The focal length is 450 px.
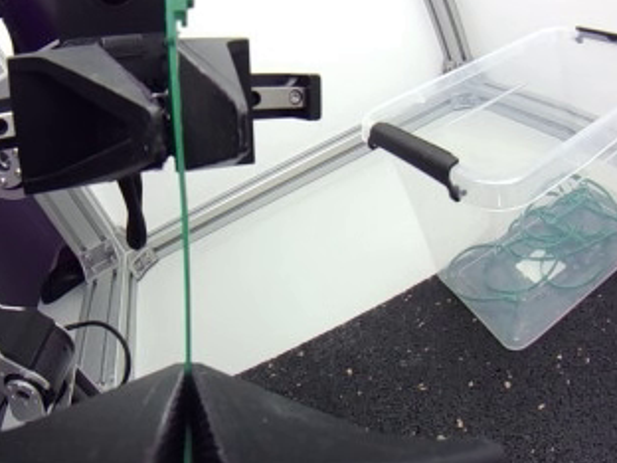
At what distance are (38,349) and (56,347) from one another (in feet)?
0.061

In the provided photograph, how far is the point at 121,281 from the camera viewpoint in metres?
0.633

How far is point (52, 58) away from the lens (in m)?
0.113

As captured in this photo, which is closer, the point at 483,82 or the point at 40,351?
the point at 40,351

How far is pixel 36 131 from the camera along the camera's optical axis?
12.7cm

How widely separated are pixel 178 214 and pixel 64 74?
661mm

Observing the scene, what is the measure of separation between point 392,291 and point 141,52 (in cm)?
37.3

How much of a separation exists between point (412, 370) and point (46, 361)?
0.317 meters

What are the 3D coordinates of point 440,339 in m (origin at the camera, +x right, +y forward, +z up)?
(0.121, 0.385, -0.093)

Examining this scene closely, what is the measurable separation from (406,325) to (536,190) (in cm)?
21.4

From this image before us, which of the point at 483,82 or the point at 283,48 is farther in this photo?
the point at 283,48

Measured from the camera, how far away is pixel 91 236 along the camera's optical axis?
0.675 metres

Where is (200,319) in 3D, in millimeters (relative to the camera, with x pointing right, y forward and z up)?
(-133, 546, -111)

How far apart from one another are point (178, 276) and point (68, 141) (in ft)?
1.813

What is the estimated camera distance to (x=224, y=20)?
2.121 feet

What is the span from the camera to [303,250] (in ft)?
1.966

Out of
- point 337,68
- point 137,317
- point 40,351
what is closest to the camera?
point 40,351

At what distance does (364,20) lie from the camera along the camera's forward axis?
2.341 ft

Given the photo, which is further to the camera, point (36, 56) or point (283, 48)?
point (283, 48)

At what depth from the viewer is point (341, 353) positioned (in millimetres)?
414

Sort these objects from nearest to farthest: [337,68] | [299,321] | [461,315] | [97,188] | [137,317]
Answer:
[461,315], [299,321], [137,317], [97,188], [337,68]

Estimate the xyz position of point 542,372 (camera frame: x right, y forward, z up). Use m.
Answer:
(0.195, 0.315, -0.106)

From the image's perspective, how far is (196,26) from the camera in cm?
63.8
